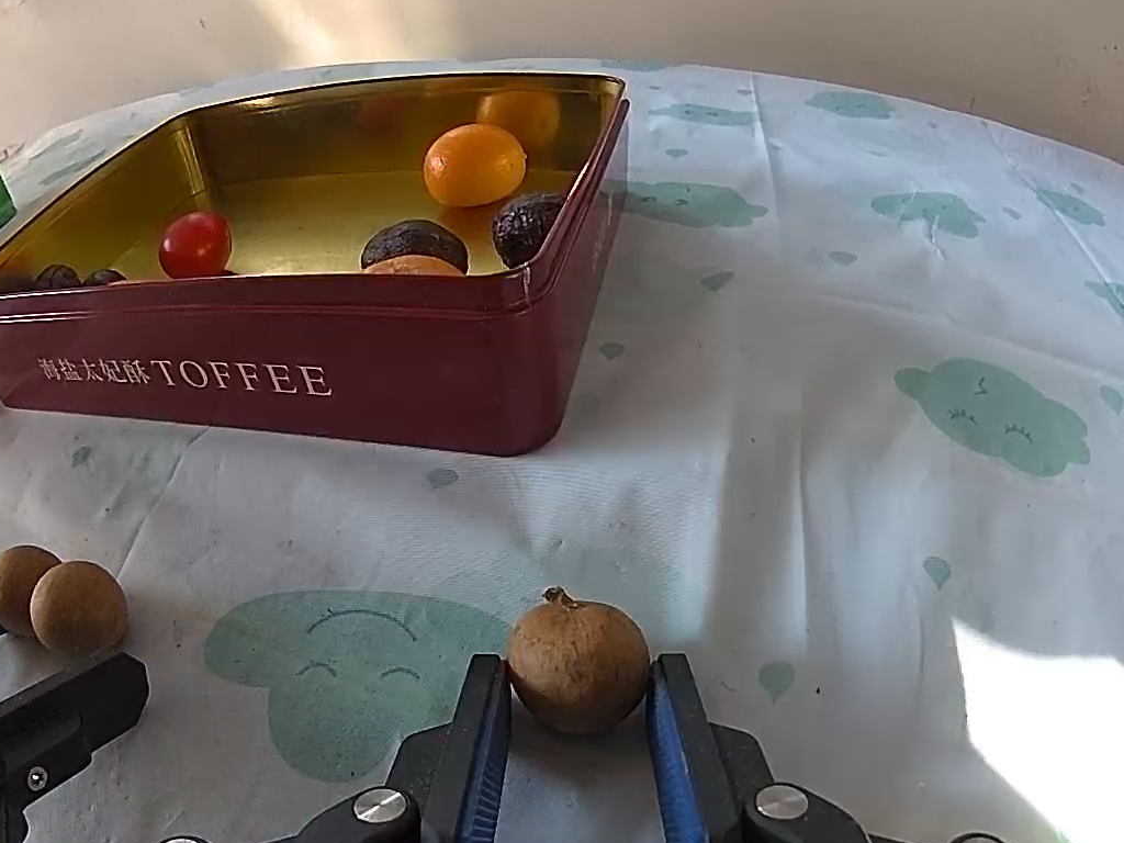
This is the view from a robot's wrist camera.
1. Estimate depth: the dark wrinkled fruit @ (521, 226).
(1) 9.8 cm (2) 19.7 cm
(2) 19.7 cm
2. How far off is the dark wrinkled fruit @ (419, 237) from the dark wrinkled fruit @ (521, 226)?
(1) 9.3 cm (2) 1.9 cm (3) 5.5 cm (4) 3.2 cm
(4) 3.2 cm
